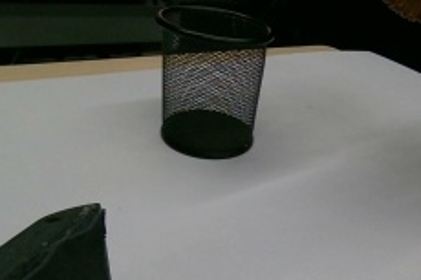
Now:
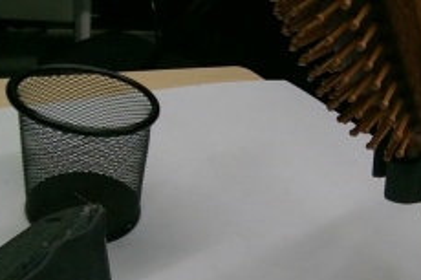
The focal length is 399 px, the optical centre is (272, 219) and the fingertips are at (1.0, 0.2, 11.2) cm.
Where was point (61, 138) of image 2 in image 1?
[195, 63]
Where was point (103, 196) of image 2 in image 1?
[223, 126]
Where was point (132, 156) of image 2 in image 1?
[250, 83]
